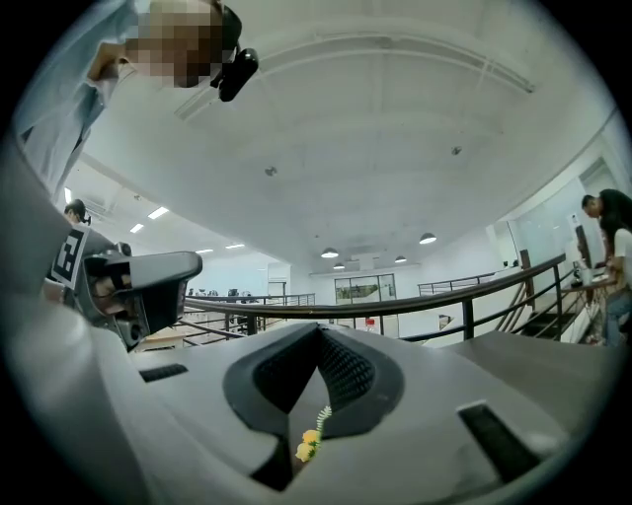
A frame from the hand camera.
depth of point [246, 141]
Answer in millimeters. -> Approximately 2085 millimeters.
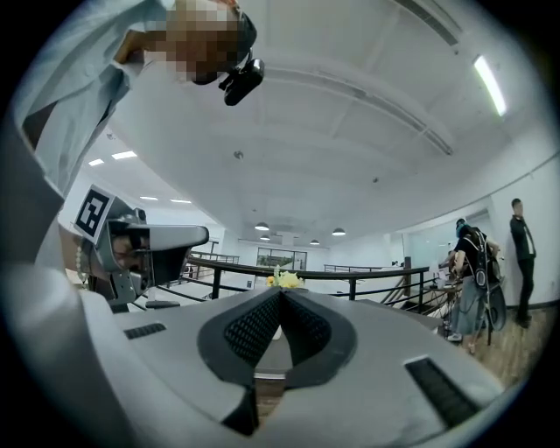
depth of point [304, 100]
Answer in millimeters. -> Approximately 1738 millimeters.
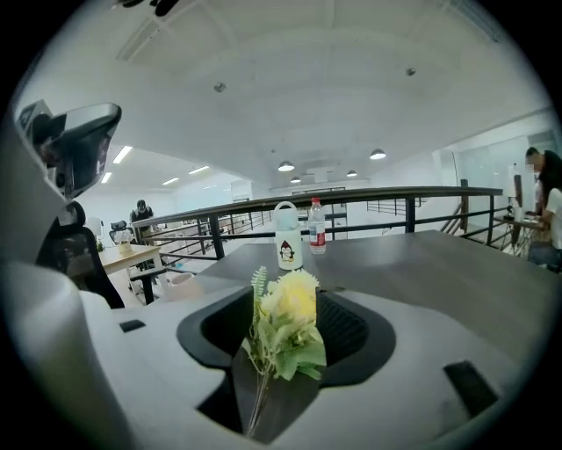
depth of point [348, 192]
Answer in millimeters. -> Approximately 732 millimeters.
